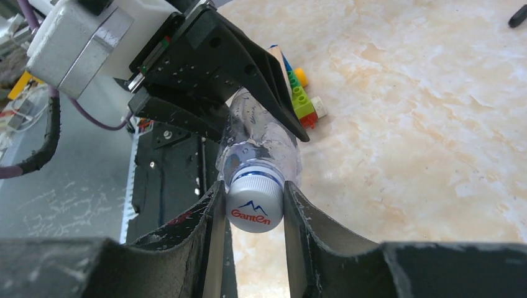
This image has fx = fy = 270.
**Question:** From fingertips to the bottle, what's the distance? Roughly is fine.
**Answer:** 13 mm

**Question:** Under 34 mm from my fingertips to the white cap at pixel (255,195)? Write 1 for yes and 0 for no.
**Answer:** 1

